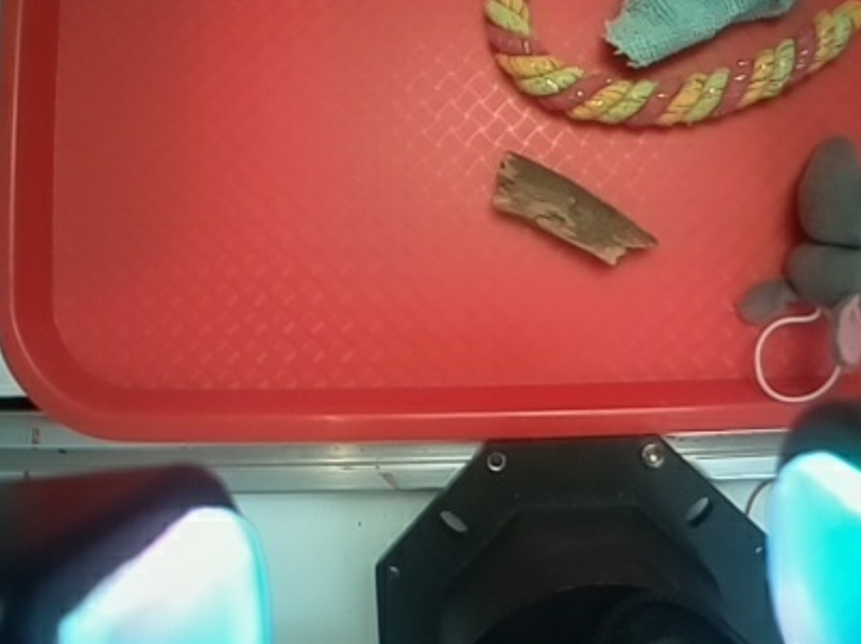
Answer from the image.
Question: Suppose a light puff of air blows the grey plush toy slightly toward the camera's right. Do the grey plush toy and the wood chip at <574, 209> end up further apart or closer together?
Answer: Further apart.

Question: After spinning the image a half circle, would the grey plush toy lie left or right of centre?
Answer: Left.

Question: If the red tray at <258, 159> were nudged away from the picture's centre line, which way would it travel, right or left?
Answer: Left.

